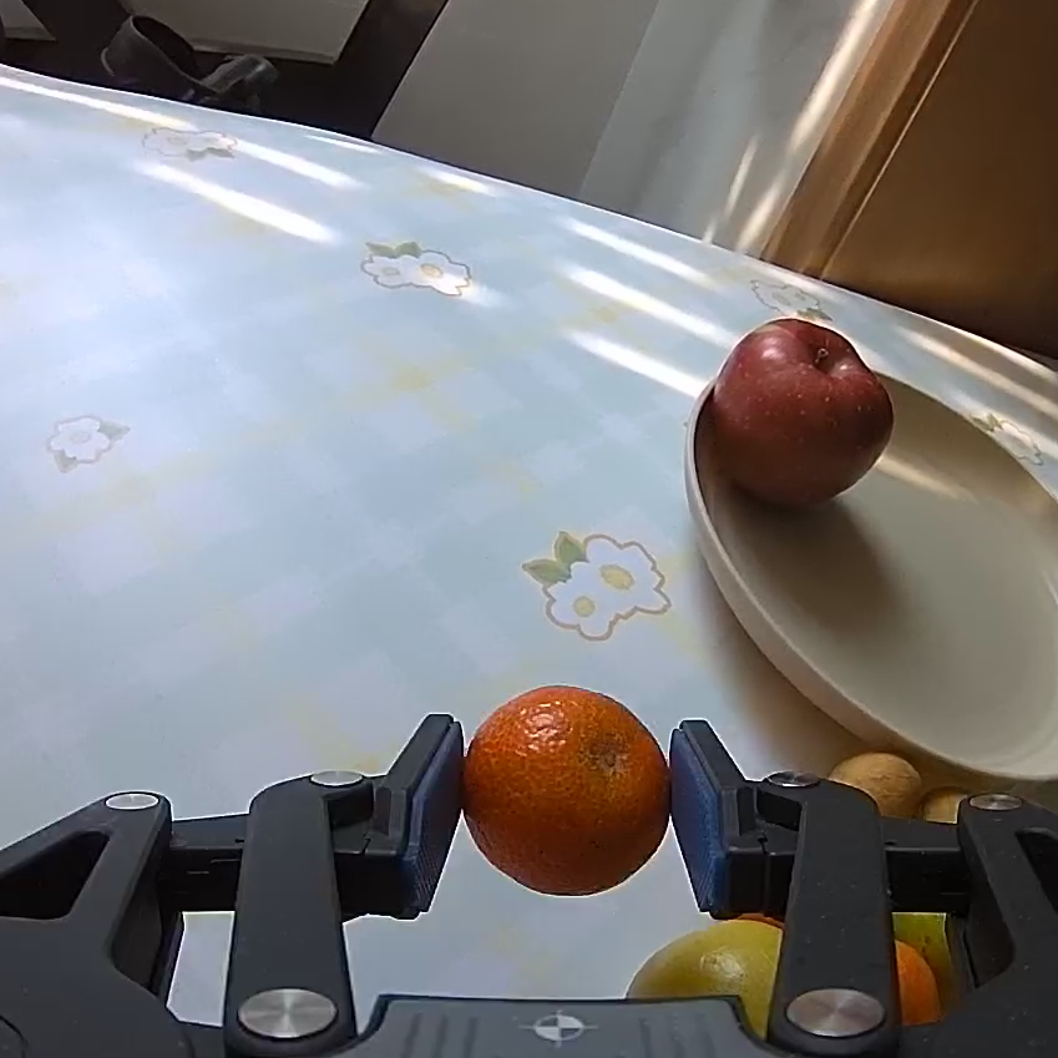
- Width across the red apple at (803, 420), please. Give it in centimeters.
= 6.0
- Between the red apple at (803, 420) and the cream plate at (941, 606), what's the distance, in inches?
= 3.8
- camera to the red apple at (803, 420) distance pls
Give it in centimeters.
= 28.8
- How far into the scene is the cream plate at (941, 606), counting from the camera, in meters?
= 0.324
